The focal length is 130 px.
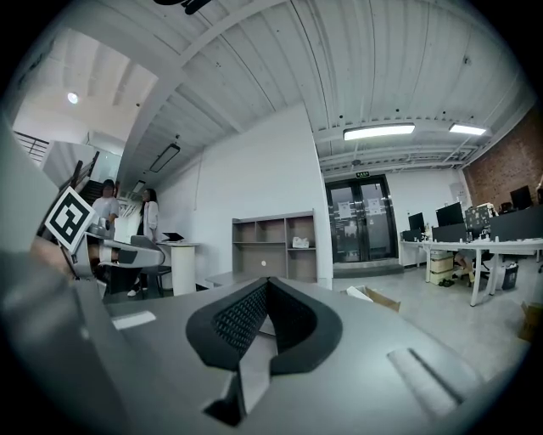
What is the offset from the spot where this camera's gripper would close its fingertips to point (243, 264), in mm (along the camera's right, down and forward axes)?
(-319, 502, 1287)

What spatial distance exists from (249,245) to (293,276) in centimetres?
57.1

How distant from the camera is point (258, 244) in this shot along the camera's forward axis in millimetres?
1341

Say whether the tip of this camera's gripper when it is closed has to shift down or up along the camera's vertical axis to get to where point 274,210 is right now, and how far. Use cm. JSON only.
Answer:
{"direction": "up", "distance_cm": 11.2}

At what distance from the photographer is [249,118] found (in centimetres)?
169.6

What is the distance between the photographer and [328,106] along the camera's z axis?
4.809 feet

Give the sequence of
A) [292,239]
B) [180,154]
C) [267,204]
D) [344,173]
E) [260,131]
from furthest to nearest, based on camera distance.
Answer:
[344,173]
[180,154]
[260,131]
[267,204]
[292,239]

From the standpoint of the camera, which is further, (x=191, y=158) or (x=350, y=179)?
(x=350, y=179)

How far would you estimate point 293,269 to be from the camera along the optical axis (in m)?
1.137

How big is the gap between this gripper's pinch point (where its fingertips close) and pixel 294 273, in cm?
115.3

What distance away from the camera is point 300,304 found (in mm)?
64

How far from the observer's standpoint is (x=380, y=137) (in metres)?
1.861

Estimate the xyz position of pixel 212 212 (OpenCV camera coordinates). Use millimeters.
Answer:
(-844, -46, 1735)

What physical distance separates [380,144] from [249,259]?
10.979ft

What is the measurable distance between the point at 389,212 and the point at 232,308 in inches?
170.79

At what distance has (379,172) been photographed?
9.864 ft

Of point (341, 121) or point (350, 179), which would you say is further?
point (350, 179)

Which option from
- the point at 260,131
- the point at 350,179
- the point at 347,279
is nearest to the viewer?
the point at 260,131

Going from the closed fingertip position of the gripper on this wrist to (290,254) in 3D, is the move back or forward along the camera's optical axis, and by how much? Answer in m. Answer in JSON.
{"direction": "forward", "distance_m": 1.028}

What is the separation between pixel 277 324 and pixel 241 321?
0.110ft

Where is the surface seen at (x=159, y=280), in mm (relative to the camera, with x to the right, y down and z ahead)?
(-1272, 732, 1079)

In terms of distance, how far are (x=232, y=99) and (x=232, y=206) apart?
1.475 meters

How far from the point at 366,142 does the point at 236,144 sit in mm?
2538

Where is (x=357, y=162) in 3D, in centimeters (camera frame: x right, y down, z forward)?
(177.8, -110.4, 225.5)

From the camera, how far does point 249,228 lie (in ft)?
4.640

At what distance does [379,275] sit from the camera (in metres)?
2.391

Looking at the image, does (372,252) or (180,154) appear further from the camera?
(372,252)
